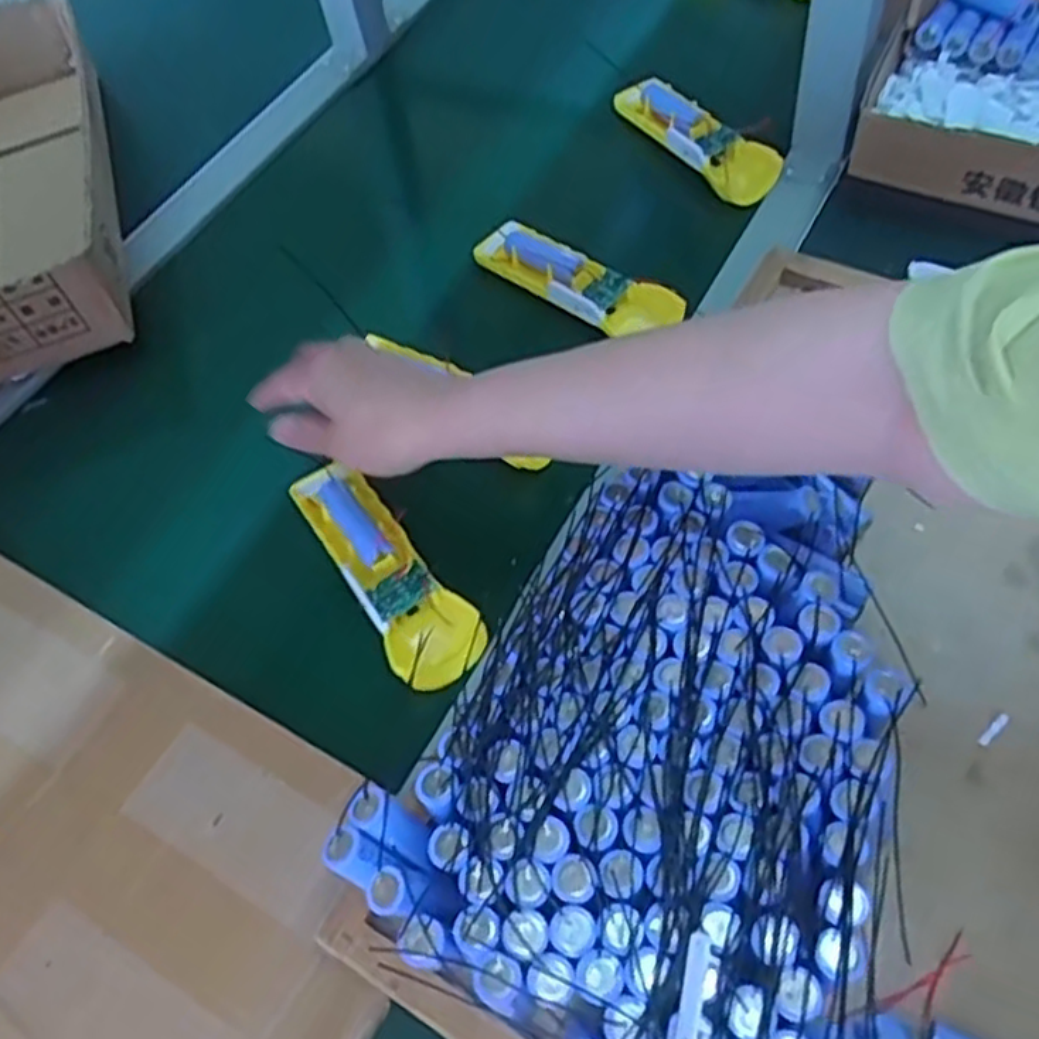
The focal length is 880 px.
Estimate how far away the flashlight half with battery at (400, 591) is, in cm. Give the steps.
Edge pixels: (332, 464), (457, 680)
True size ≈ 14.1 cm
Size in pixels = sqrt((457 - 332)^2 + (680 - 464)^2) = 250 px
Distance = focal length * true size / size in pixels = 880 * 14.1 / 250 = 49.6 cm
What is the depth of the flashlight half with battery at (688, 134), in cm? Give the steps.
Edge pixels: (616, 93), (772, 189)
True size ≈ 13.9 cm
Size in pixels = sqrt((772 - 616)^2 + (189 - 93)^2) = 183 px
Distance = focal length * true size / size in pixels = 880 * 13.9 / 183 = 66.8 cm
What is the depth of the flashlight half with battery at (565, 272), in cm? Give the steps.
Edge pixels: (481, 240), (672, 324)
True size ≈ 14.3 cm
Size in pixels = sqrt((672 - 481)^2 + (324 - 240)^2) = 209 px
Distance = focal length * true size / size in pixels = 880 * 14.3 / 209 = 60.2 cm
